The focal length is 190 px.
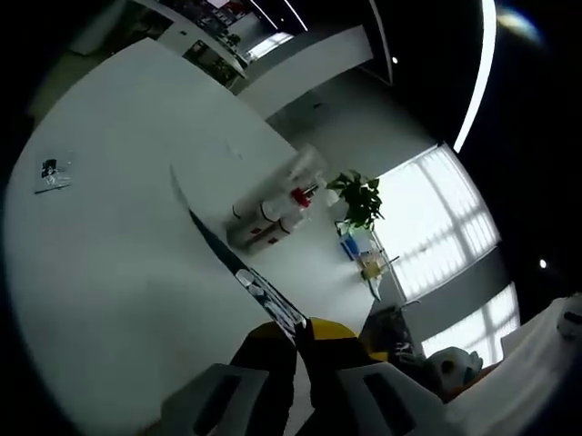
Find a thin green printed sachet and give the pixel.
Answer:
[238, 265]

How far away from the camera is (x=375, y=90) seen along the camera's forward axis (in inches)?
95.78

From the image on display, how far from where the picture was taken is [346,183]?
1149 millimetres

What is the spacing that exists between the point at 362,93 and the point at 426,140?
1.33m

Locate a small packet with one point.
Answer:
[53, 174]

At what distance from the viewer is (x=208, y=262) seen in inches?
8.87

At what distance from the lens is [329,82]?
8.992 ft

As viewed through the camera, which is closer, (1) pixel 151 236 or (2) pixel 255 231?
(1) pixel 151 236

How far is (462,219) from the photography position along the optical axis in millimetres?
1867

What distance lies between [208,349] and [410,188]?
2.70 m

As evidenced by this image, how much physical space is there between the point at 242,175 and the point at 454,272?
266.5 cm

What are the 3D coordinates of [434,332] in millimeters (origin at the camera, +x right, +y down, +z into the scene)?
(1791, 1367, 1820)

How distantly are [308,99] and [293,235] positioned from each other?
3.33 metres

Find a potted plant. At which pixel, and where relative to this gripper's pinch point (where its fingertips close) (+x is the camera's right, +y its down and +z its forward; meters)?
(359, 200), offset (0.359, -0.229, 0.972)

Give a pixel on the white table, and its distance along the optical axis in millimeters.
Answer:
[136, 272], 132 millimeters

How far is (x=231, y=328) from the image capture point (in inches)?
7.87

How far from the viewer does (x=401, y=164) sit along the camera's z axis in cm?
225.7

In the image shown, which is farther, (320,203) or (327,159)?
(327,159)

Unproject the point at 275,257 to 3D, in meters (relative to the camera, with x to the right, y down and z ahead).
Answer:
(-0.048, 0.053, 0.372)

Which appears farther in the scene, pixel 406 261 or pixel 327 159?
pixel 327 159

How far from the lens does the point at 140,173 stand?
175 mm
